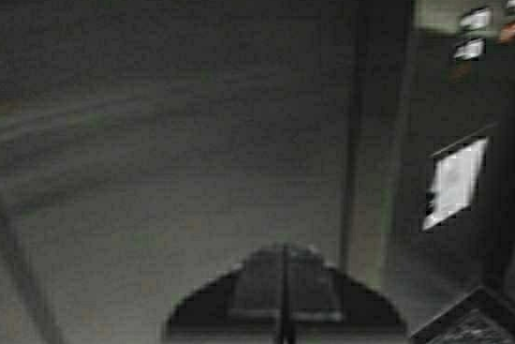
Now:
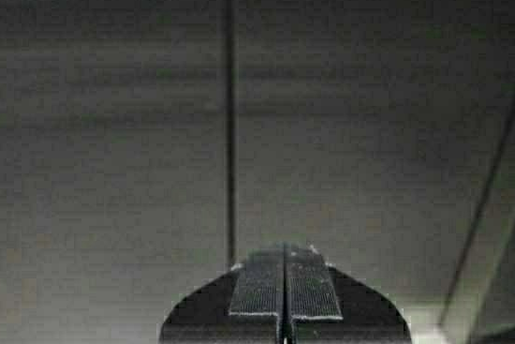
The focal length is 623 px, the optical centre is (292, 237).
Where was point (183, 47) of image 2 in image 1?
out of view
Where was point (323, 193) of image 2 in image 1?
[154, 284]
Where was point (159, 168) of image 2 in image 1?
out of view
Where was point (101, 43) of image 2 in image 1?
out of view
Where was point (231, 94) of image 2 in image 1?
out of view
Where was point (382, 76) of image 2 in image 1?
[182, 141]
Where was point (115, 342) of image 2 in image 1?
out of view
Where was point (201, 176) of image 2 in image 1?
out of view
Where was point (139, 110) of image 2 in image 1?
out of view
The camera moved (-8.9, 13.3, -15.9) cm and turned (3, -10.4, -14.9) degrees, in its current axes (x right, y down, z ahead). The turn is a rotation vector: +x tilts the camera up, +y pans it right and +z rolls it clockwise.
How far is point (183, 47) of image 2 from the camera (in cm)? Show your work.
In image 1: out of view, so can't triangulate
Depth by eye: about 70.4 cm
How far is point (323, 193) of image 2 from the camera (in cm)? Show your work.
In image 1: (154, 284)
Lens distortion: small
Without the rotation = (154, 284) rotated by (-3, 10.4, 14.9) degrees = (256, 293)
Disparity in y = 293 - 193 = 100 px
Pixels from centre = 293 - 237 = 56 px
Depth = (focal length * move down - pixels from centre * move ahead) / disparity = (623 * 13.3 - 56 * (-15.9)) / 100 = (8285.9 - (-890.4)) / 100 = 9176.3 / 100 = 91.8 cm
